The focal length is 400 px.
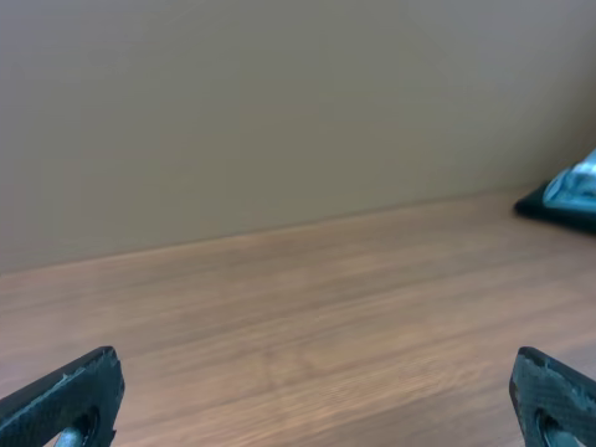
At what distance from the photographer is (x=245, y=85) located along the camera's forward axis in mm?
550

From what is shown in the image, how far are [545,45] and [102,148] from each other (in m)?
0.717

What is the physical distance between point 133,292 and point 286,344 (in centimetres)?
21.7

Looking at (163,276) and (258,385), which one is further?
(163,276)

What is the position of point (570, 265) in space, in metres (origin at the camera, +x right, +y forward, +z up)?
(0.354, 0.501, -0.054)

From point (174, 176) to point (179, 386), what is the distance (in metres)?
0.310

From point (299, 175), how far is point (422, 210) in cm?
22.6

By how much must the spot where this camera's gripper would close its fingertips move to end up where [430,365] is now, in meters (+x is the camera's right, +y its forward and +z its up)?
(0.116, 0.264, -0.095)

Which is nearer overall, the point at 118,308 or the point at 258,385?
the point at 258,385

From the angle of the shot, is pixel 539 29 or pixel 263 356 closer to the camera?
pixel 263 356

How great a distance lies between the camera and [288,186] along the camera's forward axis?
0.632 meters

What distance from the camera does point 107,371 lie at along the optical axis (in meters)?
0.092

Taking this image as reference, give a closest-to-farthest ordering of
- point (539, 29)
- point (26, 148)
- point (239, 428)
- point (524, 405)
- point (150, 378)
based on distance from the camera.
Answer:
point (524, 405), point (239, 428), point (150, 378), point (26, 148), point (539, 29)

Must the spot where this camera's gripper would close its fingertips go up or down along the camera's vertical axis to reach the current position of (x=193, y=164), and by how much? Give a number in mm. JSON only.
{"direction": "up", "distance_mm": 117}

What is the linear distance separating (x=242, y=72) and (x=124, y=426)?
42.8 centimetres

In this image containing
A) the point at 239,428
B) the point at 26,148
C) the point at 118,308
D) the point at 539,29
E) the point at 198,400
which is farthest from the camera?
the point at 539,29

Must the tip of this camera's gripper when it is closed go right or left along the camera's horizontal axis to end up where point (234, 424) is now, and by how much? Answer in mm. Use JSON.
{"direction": "left", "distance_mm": 54}

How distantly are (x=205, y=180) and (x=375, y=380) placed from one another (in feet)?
1.220

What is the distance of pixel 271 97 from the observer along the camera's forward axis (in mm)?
567

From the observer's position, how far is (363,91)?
60.3 cm

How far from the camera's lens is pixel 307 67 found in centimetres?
56.4

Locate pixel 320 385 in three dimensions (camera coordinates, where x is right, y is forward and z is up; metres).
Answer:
(0.020, 0.346, -0.140)

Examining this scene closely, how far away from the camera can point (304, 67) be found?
0.563m

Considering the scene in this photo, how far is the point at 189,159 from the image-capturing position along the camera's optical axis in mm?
570

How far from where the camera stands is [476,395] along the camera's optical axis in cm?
32.5

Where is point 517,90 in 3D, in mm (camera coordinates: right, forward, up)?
(384, 682, 234)

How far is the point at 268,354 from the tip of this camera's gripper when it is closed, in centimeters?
30.6
